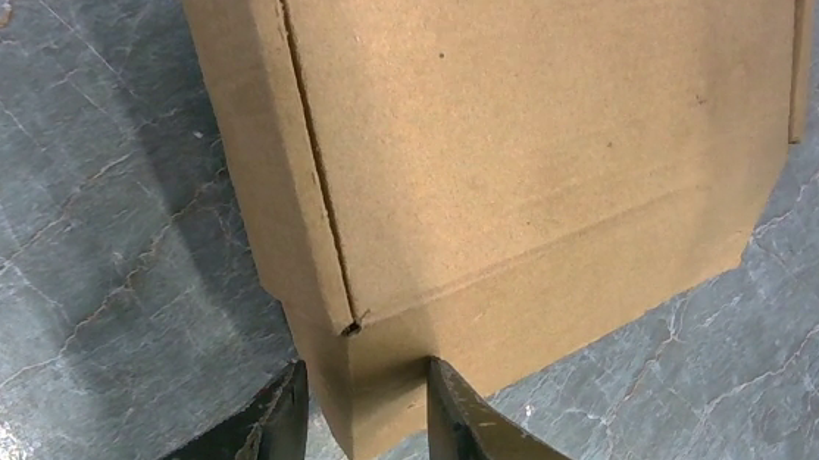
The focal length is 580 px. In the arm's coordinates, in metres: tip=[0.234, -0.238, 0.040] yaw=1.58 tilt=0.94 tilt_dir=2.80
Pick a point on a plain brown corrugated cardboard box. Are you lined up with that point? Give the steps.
Plain brown corrugated cardboard box: at (493, 147)
Going straight down, the gripper lands at: (364, 378)
Gap right in the picture ≈ 0.021 m
Gap up in the picture ≈ 0.055 m
Picture right, in the arm's axes = (cos(yaw), sin(yaw)) = (cos(1.58), sin(1.58)) = (-0.009, 1.000)
Picture up, in the arm's axes = (-sin(yaw), cos(yaw)) = (-1.000, -0.009)
Move = gap right × picture right + gap up × picture up = 0.021 × (-0.009, 1.000) + 0.055 × (-1.000, -0.009) = (-0.055, 0.021) m
New position = tip + move = (0.234, -0.238) + (-0.055, 0.021) = (0.179, -0.217) m
Length of the move = √((-0.055)² + 0.021²) = 0.059 m
Lined up (within 0.02 m)? 0.059 ≥ 0.02, so no
